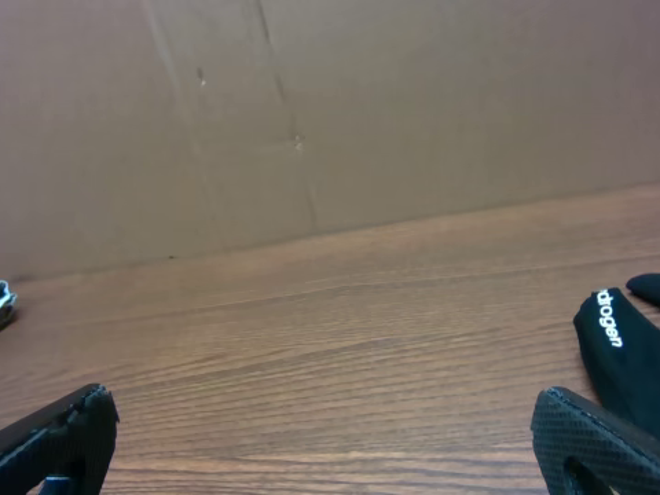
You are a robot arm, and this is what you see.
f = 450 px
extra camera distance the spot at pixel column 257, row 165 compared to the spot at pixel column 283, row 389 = 0.246 meters.
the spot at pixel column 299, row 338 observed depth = 0.446 meters.
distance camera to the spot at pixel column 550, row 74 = 0.535 meters.
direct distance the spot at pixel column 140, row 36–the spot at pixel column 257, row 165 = 0.221 meters.
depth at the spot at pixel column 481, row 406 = 0.322 meters.
